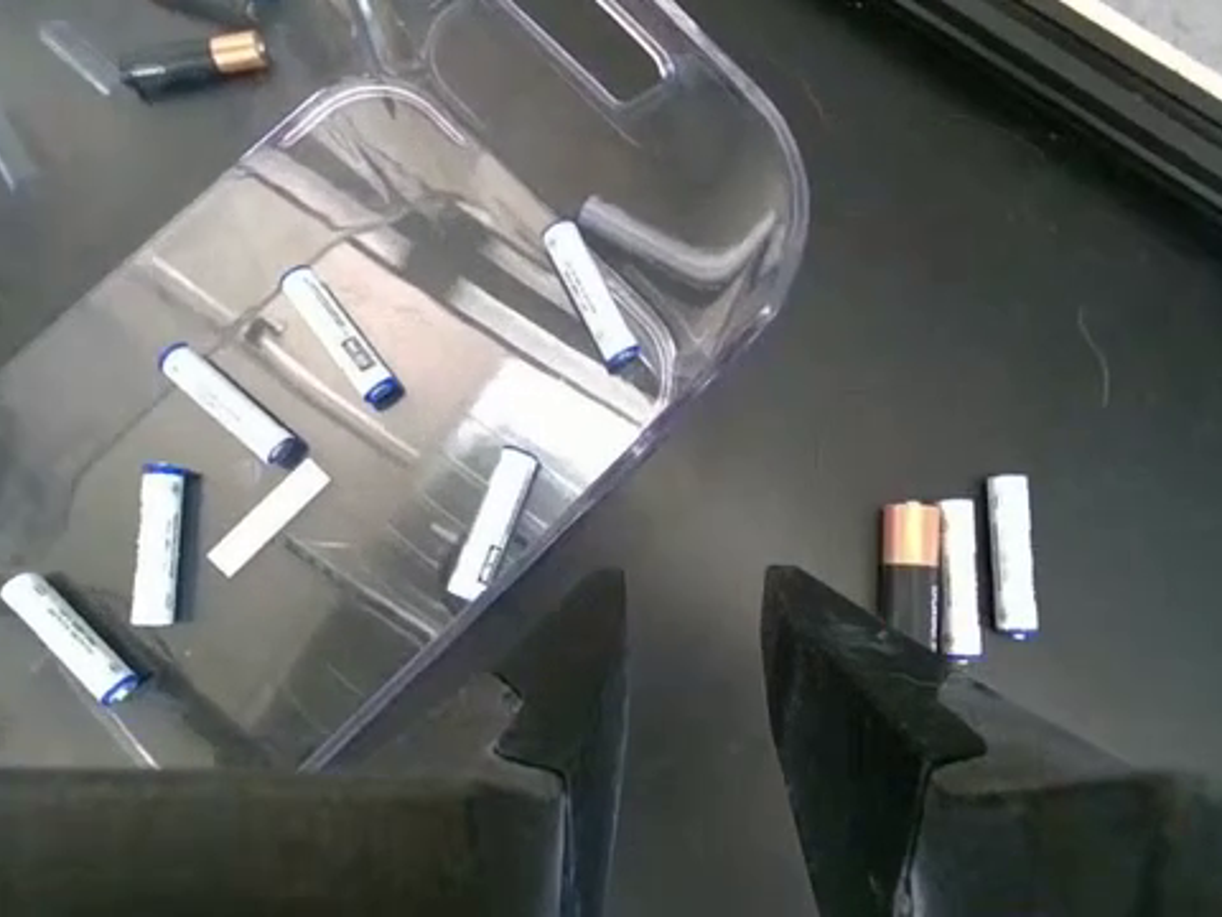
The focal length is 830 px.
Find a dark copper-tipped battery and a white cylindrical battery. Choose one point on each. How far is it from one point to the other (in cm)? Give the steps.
Dark copper-tipped battery: at (189, 64), depth ≈ 24.9 cm
White cylindrical battery: at (207, 385), depth ≈ 23.0 cm
Offset in the image plane ≈ 10.0 cm
Depth offset = 24.9 - 23.0 = 1.9 cm
Total distance = √(offset in the image plane² + depth offset²) = √(10.0² + 1.9²) = 10.2 cm
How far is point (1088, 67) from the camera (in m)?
0.233
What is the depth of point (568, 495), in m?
0.230
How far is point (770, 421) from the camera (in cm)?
23.3
